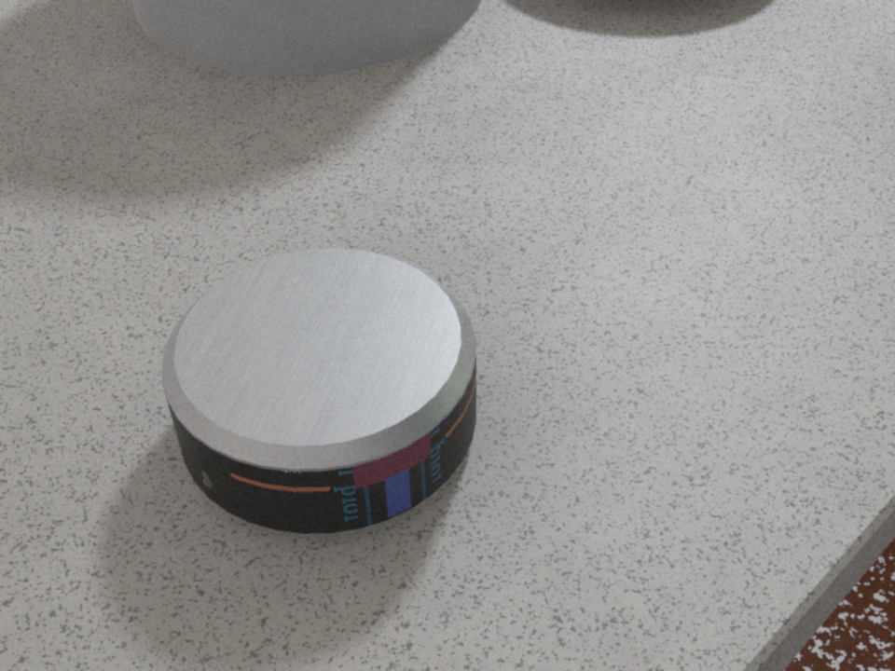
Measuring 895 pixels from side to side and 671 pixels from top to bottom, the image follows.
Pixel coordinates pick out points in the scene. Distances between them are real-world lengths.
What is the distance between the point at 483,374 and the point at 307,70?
19.1 centimetres

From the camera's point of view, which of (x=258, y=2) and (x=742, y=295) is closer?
(x=742, y=295)

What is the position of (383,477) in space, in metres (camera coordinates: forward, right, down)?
(0.282, -0.016, 0.036)

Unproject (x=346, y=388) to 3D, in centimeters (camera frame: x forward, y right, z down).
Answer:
(28.8, -2.6, 1.4)

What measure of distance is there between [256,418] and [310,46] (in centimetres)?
22.8

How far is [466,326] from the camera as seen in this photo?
0.307 meters

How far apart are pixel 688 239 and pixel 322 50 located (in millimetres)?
177

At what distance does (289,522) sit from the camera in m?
0.289

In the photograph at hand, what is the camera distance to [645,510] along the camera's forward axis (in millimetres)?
301

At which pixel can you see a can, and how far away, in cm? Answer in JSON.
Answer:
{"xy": [323, 390], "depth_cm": 28.7}

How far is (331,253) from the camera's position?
32.8cm

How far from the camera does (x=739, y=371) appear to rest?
0.338m

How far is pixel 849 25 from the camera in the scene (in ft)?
1.615

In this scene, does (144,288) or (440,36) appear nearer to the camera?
(144,288)

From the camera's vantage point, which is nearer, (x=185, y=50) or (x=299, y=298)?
(x=299, y=298)

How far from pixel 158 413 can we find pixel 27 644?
3.10 inches

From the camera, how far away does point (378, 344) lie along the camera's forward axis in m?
0.299

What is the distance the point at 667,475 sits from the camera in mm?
310
